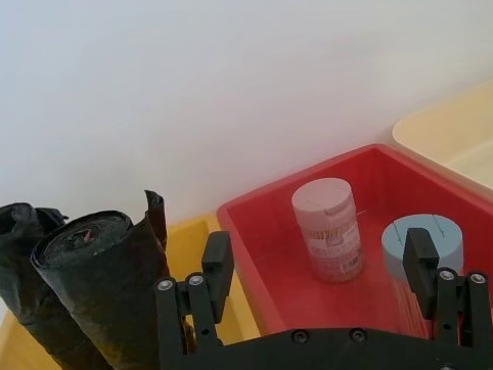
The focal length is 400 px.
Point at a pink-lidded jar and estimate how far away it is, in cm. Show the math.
Location: (327, 228)
Edge pixels: (317, 179), (343, 281)
Span in the image = sqrt((343 - 317)^2 + (281 - 179)^2) = 105 px
Real span ≈ 9.6 cm
Distance = focal length * real span / span in the image = 400 * 9.6 / 105 = 36.6 cm
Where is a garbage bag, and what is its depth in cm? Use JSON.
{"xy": [10, 265], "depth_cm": 22.8}
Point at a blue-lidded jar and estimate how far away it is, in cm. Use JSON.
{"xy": [446, 236], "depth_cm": 26.5}
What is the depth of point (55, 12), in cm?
28.6
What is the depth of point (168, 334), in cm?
13.3
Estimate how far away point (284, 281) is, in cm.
38.4
